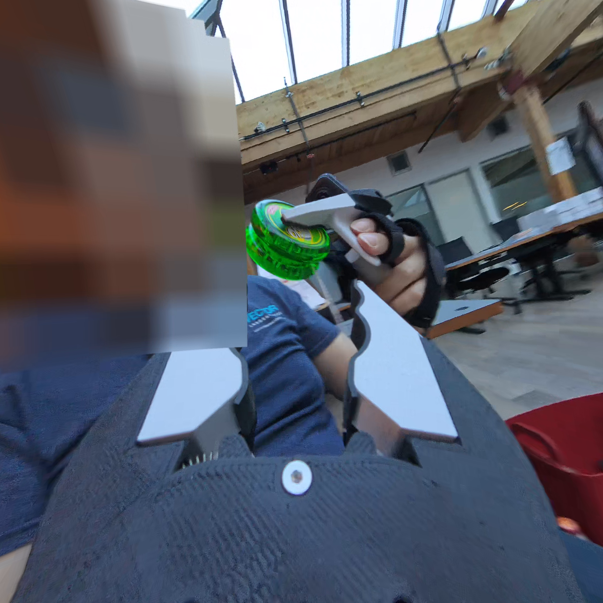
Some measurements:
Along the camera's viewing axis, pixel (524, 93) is 377.2 centimeters out.
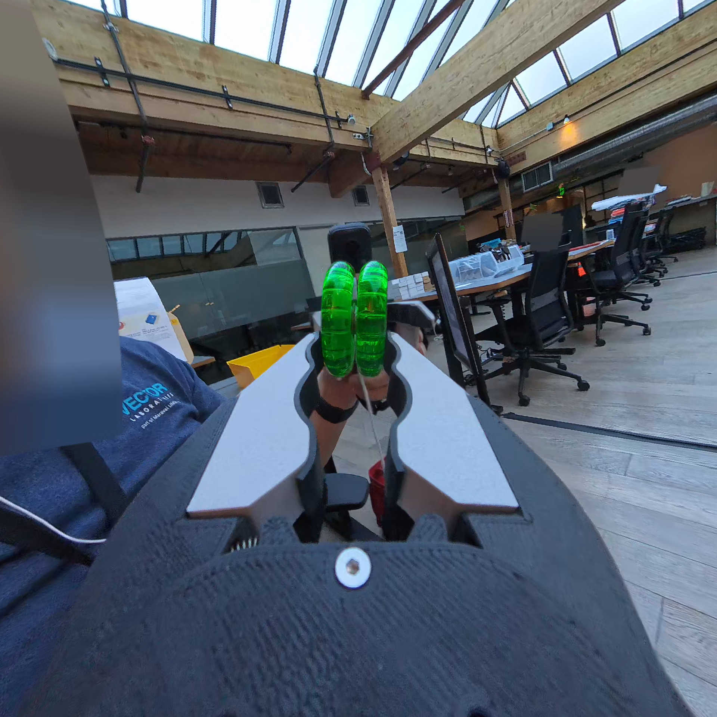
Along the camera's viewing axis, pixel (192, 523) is 6.0 centimeters out.
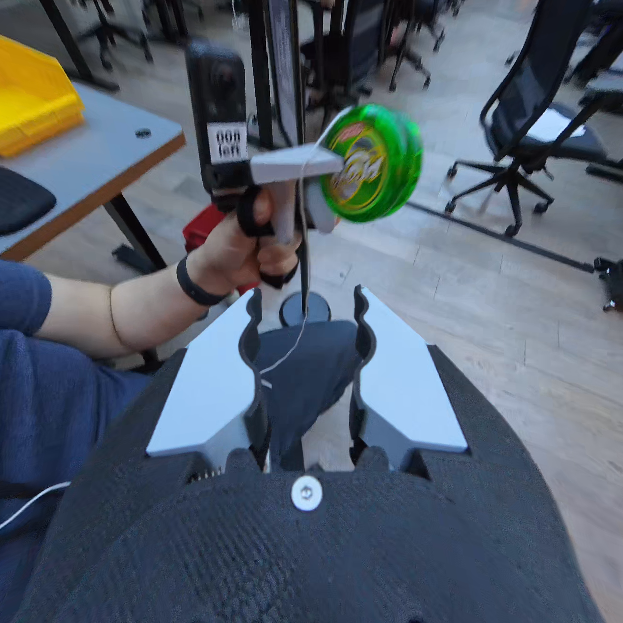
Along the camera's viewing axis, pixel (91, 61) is 235.3 centimeters out.
